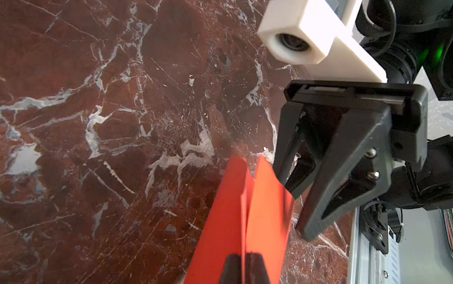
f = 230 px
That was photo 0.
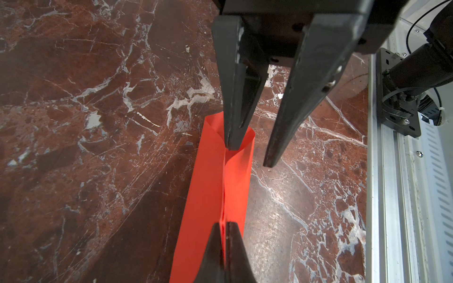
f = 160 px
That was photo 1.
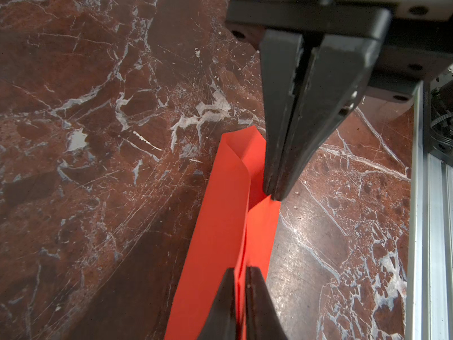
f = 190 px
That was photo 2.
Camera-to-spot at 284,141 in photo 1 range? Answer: About 3.7 inches from the camera.
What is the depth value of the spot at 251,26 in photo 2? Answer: Roughly 3.4 inches from the viewpoint.
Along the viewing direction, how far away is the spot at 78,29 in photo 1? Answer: Looks like 8.7 inches.
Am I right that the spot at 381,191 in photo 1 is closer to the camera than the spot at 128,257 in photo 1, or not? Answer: no
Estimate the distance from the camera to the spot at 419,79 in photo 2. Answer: Maybe 3.5 inches.
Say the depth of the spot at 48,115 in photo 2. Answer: About 7.2 inches.
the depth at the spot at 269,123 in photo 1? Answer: 8.7 inches from the camera.
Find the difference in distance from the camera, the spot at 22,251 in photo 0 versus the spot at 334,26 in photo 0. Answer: Around 1.4 inches deeper.
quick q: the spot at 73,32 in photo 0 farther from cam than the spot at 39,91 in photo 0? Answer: yes
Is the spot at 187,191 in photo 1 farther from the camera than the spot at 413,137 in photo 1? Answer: no
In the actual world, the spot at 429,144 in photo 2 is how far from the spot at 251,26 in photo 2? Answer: They're about 12.3 inches apart.
